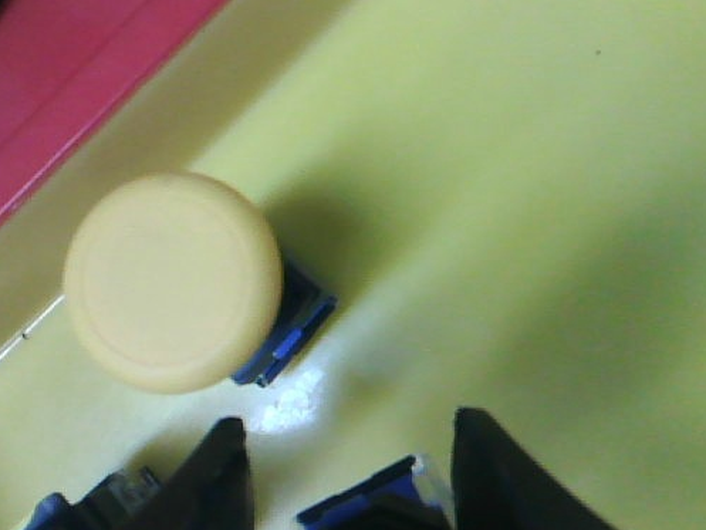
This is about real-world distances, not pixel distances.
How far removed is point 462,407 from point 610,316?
47 mm

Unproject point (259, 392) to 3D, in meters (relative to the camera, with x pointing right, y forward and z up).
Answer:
(-0.026, 0.196, -0.036)

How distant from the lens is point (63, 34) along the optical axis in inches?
8.26

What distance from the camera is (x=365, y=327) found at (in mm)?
195

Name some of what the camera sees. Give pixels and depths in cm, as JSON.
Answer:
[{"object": "glossy yellow tray", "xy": [578, 166], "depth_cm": 19.4}, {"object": "red tray", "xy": [26, 80], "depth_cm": 20.9}, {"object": "smooth yellow plastic button", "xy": [172, 280], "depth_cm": 12.1}]

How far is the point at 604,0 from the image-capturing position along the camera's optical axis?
19.9 centimetres

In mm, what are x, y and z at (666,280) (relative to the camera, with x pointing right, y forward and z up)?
(84, 189, -4)

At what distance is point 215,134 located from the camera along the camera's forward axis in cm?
20.3

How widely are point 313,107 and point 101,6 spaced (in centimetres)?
7.1

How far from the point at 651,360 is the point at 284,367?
0.318 ft

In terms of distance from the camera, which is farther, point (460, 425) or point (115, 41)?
point (115, 41)

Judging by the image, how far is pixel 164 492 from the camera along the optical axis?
0.290ft

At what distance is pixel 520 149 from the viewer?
0.643ft

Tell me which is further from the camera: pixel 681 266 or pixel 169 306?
pixel 681 266

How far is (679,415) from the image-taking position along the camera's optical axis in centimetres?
18.5

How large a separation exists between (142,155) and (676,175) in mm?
145

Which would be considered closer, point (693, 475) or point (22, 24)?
point (693, 475)

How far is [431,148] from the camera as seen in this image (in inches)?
7.81
